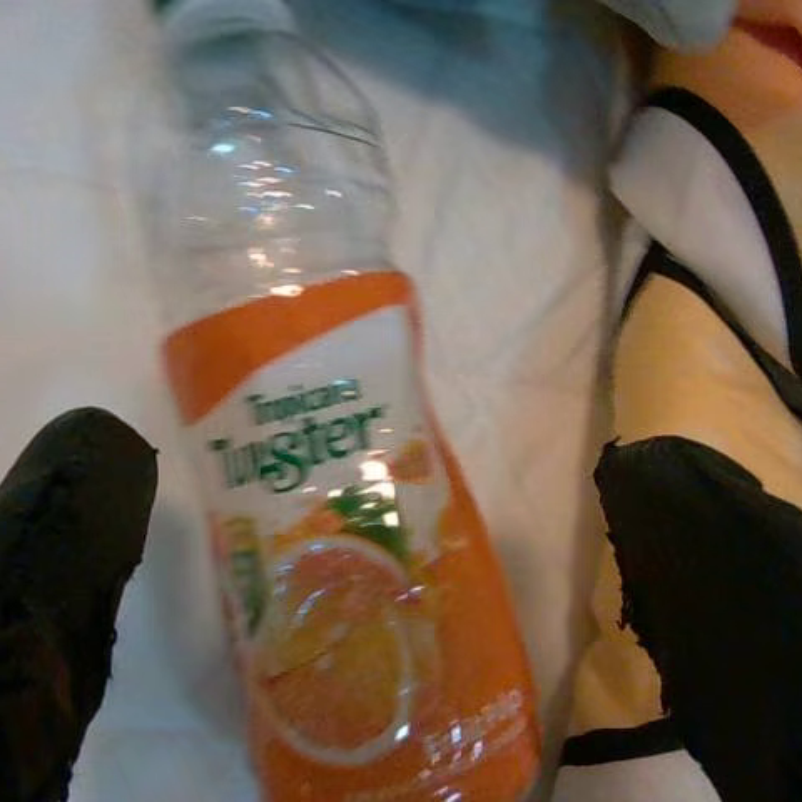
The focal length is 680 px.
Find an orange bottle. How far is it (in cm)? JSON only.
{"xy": [385, 667], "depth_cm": 11.8}
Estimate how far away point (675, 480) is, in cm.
8.5
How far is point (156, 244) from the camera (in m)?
0.161
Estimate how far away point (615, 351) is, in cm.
19.0
